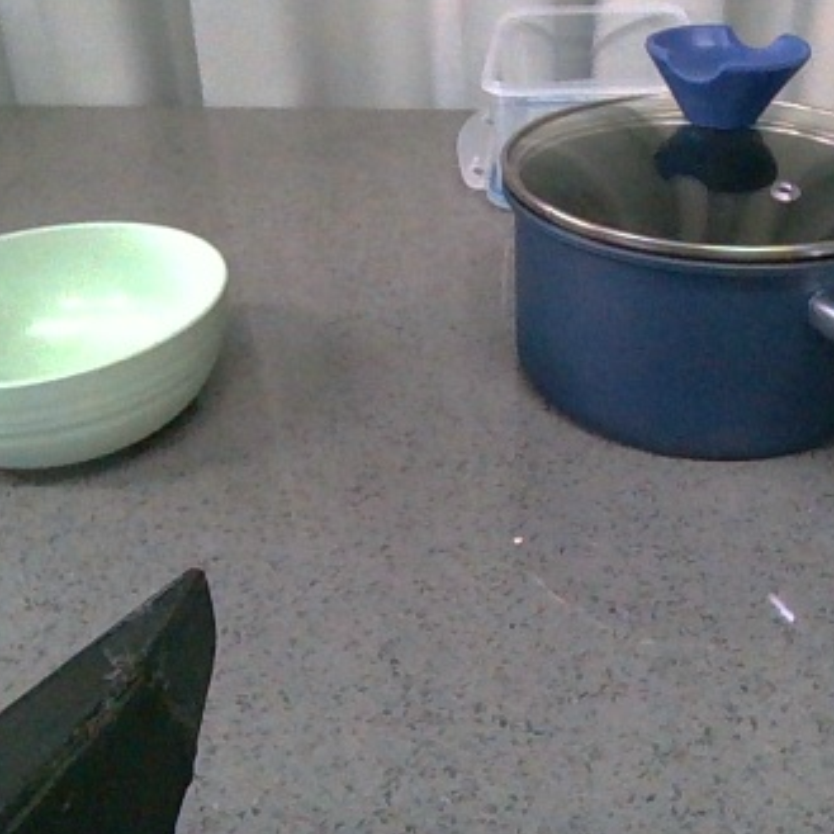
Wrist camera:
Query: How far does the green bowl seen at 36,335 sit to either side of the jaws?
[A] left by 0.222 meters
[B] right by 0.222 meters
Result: [A]
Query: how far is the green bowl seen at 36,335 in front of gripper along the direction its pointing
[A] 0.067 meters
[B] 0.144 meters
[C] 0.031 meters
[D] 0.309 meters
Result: [D]
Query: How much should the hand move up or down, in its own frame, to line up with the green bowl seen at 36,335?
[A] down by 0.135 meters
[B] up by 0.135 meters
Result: [A]
